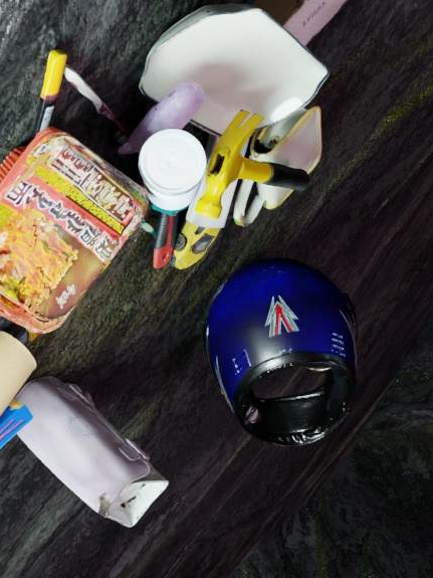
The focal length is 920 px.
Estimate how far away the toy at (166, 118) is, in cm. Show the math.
Edges: (121, 155), (201, 87)
Actual size across the view ≈ 11.5 cm
Size in the image = sqrt((201 - 121)^2 + (155 - 87)^2) = 105 px
Depth = focal length * actual size / size in the image = 920 * 11.5 / 105 = 100.8 cm
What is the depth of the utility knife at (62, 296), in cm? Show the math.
Edges: (93, 255), (27, 342)
Actual size across the view ≈ 13.1 cm
Size in the image = sqrt((93 - 27)^2 + (342 - 255)^2) = 109 px
Depth = focal length * actual size / size in the image = 920 * 13.1 / 109 = 110.6 cm
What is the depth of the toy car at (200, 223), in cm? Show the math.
Edges: (204, 181), (173, 267)
Actual size across the view ≈ 12.5 cm
Size in the image = sqrt((204 - 173)^2 + (267 - 181)^2) = 91 px
Depth = focal length * actual size / size in the image = 920 * 12.5 / 91 = 126.4 cm
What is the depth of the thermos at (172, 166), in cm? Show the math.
Edges: (172, 128), (172, 215)
Actual size across the view ≈ 9.5 cm
Size in the image = 215 - 128 = 87 px
Depth = focal length * actual size / size in the image = 920 * 9.5 / 87 = 100.5 cm
